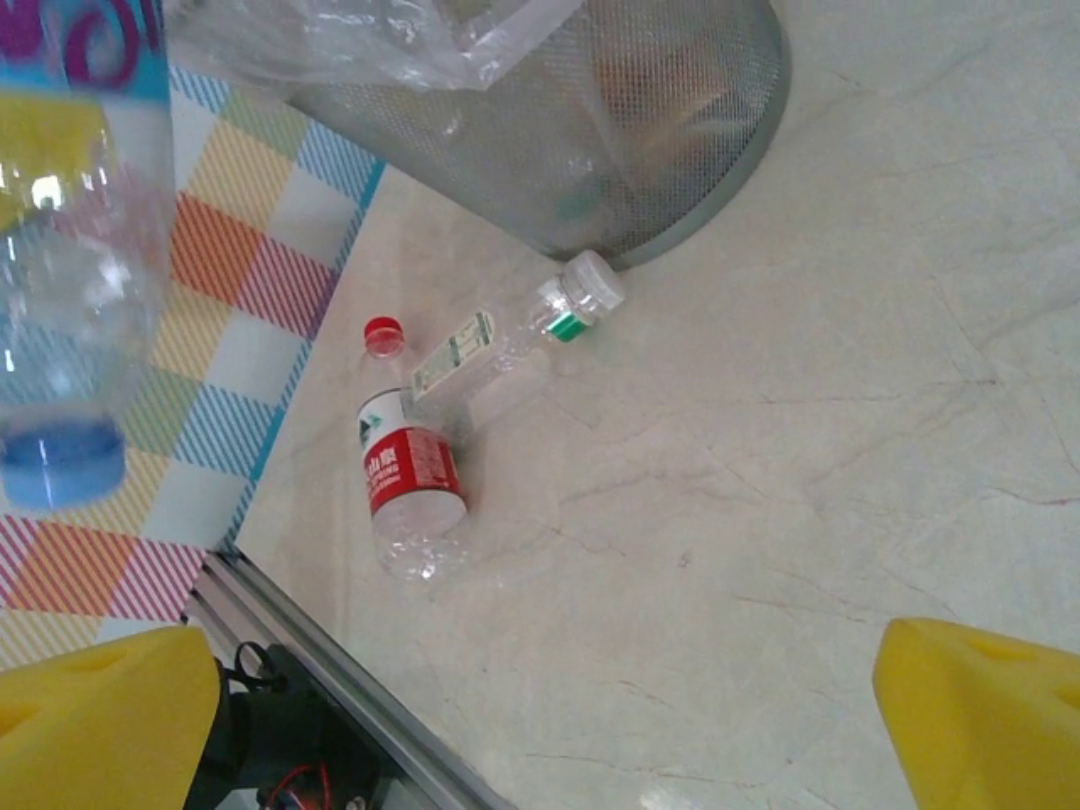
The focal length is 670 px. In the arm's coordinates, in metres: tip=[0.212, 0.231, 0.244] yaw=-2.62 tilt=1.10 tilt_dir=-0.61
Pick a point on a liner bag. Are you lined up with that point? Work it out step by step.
Liner bag: pixel (390, 41)
Spot straight below the gripper: (938, 710)
Gap right in the image ≈ -0.084 m
Gap up in the image ≈ 0.236 m
Image right, in the arm's axes = (cos(yaw), sin(yaw)) = (cos(-2.62), sin(-2.62)) = (-0.867, -0.498)
Image up, in the arm's axes = (-sin(yaw), cos(yaw)) = (0.498, -0.867)
Move = gap right × image right + gap up × image up = -0.084 × (-0.867, -0.498) + 0.236 × (0.498, -0.867) = (0.190, -0.163) m
New position = tip + move = (0.212, 0.231) + (0.190, -0.163) = (0.402, 0.068) m
Distance to move = √(0.190² + (-0.163)²) = 0.250 m
Lined up (within 0.02 m)? 0.250 ≥ 0.02, so no
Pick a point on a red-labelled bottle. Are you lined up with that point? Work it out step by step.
Red-labelled bottle: pixel (414, 481)
Spot straight below the gripper: (938, 710)
Gap right in the image ≈ -0.260 m
Gap up in the image ≈ 0.146 m
Image right, in the arm's axes = (cos(yaw), sin(yaw)) = (cos(-2.62), sin(-2.62)) = (-0.867, -0.498)
Image up, in the arm's axes = (-sin(yaw), cos(yaw)) = (0.498, -0.867)
Move = gap right × image right + gap up × image up = -0.260 × (-0.867, -0.498) + 0.146 × (0.498, -0.867) = (0.298, 0.003) m
New position = tip + move = (0.212, 0.231) + (0.298, 0.003) = (0.510, 0.234) m
Distance to move = √(0.298² + 0.003²) = 0.298 m
Lined up (within 0.02 m)? 0.298 ≥ 0.02, so no
